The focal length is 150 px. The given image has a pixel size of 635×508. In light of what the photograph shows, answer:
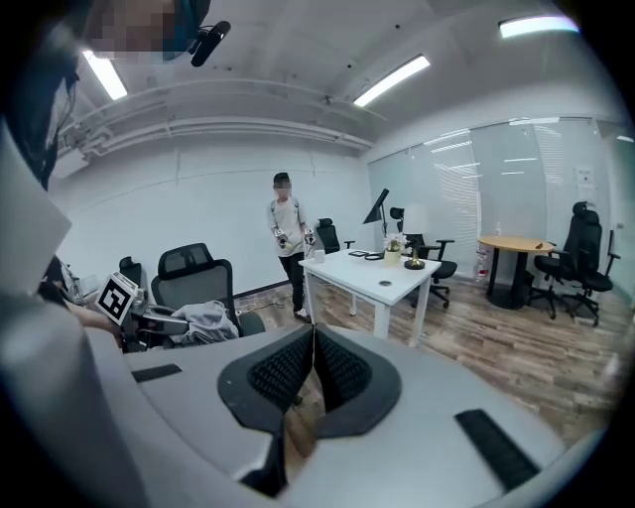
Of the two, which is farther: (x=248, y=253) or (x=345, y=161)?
(x=345, y=161)

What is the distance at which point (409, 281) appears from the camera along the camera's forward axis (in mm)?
665

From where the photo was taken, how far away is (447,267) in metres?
1.438

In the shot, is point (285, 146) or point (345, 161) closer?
point (285, 146)

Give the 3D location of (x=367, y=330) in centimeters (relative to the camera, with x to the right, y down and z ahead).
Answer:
(50.2, 77.9, 136.6)

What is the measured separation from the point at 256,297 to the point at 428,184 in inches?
144.76

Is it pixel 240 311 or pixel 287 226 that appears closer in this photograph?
pixel 287 226

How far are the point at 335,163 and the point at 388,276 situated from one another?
3265 millimetres

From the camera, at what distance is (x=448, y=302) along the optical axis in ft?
4.512

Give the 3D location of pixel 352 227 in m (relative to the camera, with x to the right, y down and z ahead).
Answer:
(0.834, -0.603, 3.468)

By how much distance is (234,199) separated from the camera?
2.243 m

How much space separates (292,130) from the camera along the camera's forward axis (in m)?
2.157

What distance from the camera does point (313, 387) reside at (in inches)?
33.57

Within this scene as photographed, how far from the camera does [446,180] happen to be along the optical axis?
1918 mm

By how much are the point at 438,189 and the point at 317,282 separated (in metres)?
2.785

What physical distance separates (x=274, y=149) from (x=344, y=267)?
274.3cm

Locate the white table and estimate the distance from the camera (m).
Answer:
(383, 276), 0.766 m

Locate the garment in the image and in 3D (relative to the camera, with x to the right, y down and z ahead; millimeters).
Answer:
[204, 318], at (-220, 129, 240)

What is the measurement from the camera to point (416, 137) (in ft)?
6.953
